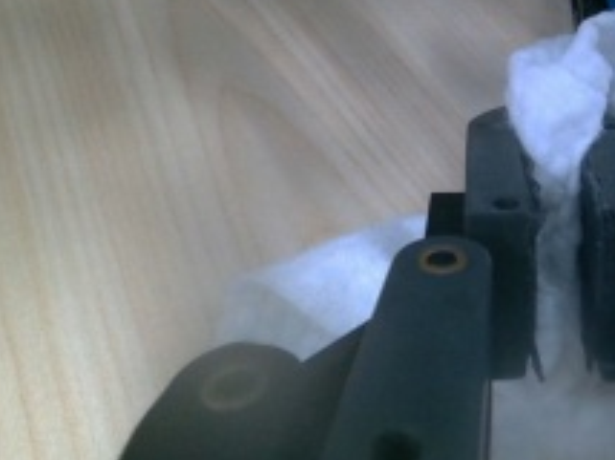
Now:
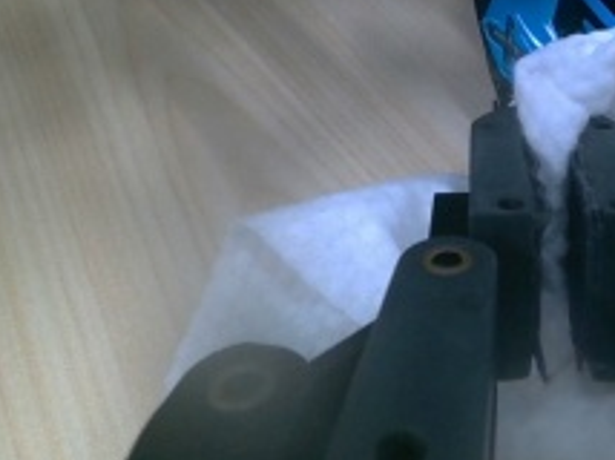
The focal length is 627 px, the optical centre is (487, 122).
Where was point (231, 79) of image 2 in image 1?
[286, 87]
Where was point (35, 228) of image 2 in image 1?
[71, 237]
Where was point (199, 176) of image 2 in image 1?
[250, 195]
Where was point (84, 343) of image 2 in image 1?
[122, 373]
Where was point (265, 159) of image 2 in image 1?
[323, 182]
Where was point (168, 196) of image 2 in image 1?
[215, 215]
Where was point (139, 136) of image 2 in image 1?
[185, 143]
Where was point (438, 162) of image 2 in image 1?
hidden
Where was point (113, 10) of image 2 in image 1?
out of view
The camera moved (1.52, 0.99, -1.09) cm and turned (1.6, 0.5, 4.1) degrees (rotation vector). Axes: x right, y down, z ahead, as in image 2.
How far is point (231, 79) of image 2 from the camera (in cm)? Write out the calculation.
Match in image 1: (286, 87)
Lens distortion: small
Corrected for the turn = (286, 87) rotated by (-1.6, -0.5, -4.1) degrees = (279, 119)
Parallax in x = 279 − 231 = 48 px
Pixels from centre = 279 − 487 = -208 px
Depth = (focal length × move right − pixels from centre × move ahead) / parallax = (627 × 1.52 − (-208) × (-1.09)) / 48 = (953.04 − 226.72) / 48 = 726.32 / 48 = 15.1 cm
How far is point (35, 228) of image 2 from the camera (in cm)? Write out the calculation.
Match in image 1: (71, 237)
Lens distortion: small
Corrected for the turn = (71, 237) rotated by (-1.6, -0.5, -4.1) degrees = (71, 286)
Parallax in y = 286 − 228 = 58 px
Pixels from centre = 286 − 122 = 164 px
Depth = (focal length × move down − pixels from centre × move ahead) / parallax = (627 × 0.99 − 164 × (-1.09)) / 58 = (620.73 − (-178.76)) / 58 = 799.49 / 58 = 13.8 cm
